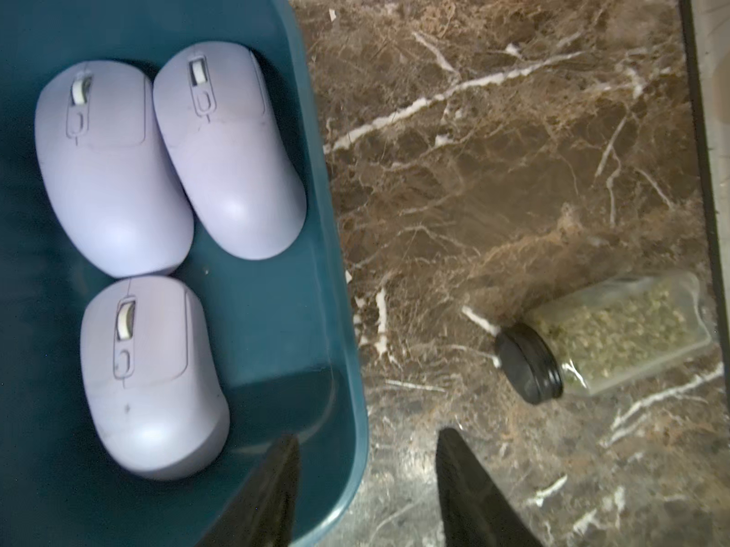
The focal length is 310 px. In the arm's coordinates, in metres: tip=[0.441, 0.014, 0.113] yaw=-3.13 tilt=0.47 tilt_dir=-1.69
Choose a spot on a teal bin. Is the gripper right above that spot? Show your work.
Teal bin: at (38, 487)
Spot straight below the gripper: (363, 401)
Gap right in the picture ≈ -0.144 m
Gap up in the picture ≈ -0.039 m
Picture right, in the arm's axes = (cos(yaw), sin(yaw)) = (cos(-3.13), sin(-3.13)) = (-1.000, -0.012)
Picture up, in the arm's axes = (-sin(yaw), cos(yaw)) = (0.012, -1.000)
Move = gap right · picture right + gap up · picture up = -0.144 · (-1.000, -0.012) + (-0.039) · (0.012, -1.000) = (0.144, 0.041) m
Target = tip + move = (0.441, 0.014) + (0.144, 0.041) = (0.585, 0.055) m
Distance to move = √(0.144² + 0.041²) = 0.150 m
Lined up (within 0.02 m)? 0.150 ≥ 0.02, so no
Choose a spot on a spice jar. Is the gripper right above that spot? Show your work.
Spice jar: at (604, 337)
Spot straight below the gripper: (363, 401)
Gap right in the picture ≈ 0.132 m
Gap up in the picture ≈ 0.019 m
Picture right, in the arm's axes = (cos(yaw), sin(yaw)) = (cos(-3.13), sin(-3.13)) = (-1.000, -0.012)
Picture up, in the arm's axes = (-sin(yaw), cos(yaw)) = (0.012, -1.000)
Move = gap right · picture right + gap up · picture up = 0.132 · (-1.000, -0.012) + 0.019 · (0.012, -1.000) = (-0.132, -0.021) m
Target = tip + move = (0.441, 0.014) + (-0.132, -0.021) = (0.309, -0.007) m
Distance to move = √((-0.132)² + (-0.021)²) = 0.134 m
Lined up (within 0.02 m)? 0.134 ≥ 0.02, so no
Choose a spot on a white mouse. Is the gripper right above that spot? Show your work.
White mouse: at (245, 190)
Spot straight below the gripper: (363, 401)
Gap right in the picture ≈ -0.060 m
Gap up in the picture ≈ 0.090 m
Picture right, in the arm's axes = (cos(yaw), sin(yaw)) = (cos(-3.13), sin(-3.13)) = (-1.000, -0.012)
Picture up, in the arm's axes = (-sin(yaw), cos(yaw)) = (0.012, -1.000)
Move = gap right · picture right + gap up · picture up = -0.060 · (-1.000, -0.012) + 0.090 · (0.012, -1.000) = (0.061, -0.089) m
Target = tip + move = (0.441, 0.014) + (0.061, -0.089) = (0.502, -0.075) m
Distance to move = √(0.061² + (-0.089)²) = 0.108 m
Lined up (within 0.02 m)? 0.108 ≥ 0.02, so no
